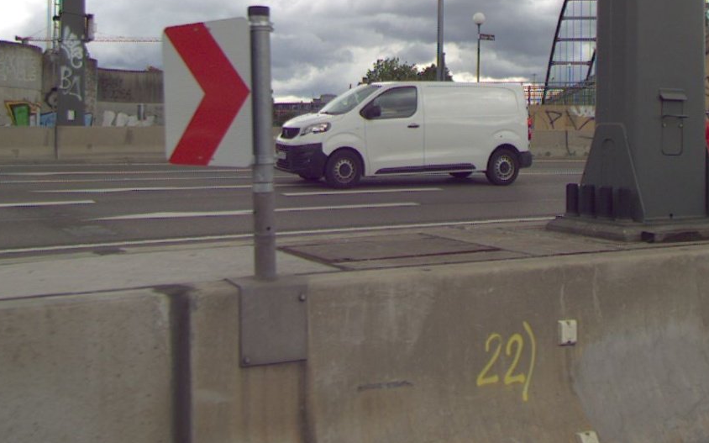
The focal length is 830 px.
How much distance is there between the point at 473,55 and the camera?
103 feet

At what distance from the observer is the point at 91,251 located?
26.3ft

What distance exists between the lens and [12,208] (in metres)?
10.7

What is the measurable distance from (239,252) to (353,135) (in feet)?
21.9

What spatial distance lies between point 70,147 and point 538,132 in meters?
10.6

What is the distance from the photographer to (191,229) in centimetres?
939

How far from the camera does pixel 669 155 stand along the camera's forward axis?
458 cm

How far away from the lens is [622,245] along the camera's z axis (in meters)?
4.03

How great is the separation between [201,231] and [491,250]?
5.93 metres

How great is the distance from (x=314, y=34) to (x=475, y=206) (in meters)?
9.32

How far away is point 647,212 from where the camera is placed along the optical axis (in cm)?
455

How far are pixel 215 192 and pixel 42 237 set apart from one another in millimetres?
4371

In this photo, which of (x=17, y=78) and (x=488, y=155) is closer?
(x=488, y=155)

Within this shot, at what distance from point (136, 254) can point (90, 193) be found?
15.8 feet

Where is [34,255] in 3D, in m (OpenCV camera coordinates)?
(-2.97, 0.29, 7.81)

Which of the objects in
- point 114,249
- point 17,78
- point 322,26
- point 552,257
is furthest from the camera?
point 17,78

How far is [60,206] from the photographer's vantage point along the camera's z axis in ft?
35.8

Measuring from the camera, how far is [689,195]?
476 cm

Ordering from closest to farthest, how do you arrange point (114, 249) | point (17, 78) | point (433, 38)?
point (114, 249) → point (433, 38) → point (17, 78)

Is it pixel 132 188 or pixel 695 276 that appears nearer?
pixel 695 276

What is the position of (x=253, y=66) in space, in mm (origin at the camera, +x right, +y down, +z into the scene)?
(-346, -509, 2795)

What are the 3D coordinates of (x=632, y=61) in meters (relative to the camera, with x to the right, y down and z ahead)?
(1.52, -0.84, 4.44)

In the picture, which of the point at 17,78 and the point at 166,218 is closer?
the point at 166,218
